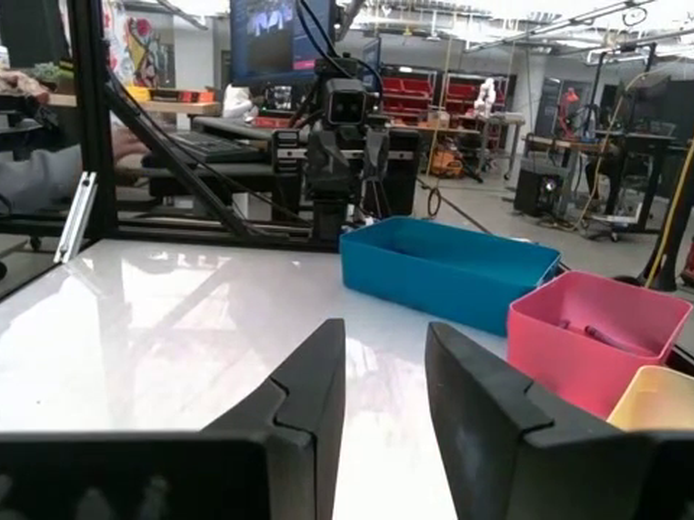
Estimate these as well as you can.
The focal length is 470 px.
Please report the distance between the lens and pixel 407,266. 61 centimetres
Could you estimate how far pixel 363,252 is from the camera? 62 centimetres
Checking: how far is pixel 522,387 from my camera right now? 7 centimetres
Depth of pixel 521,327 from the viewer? 44 centimetres
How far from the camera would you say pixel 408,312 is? 61 centimetres
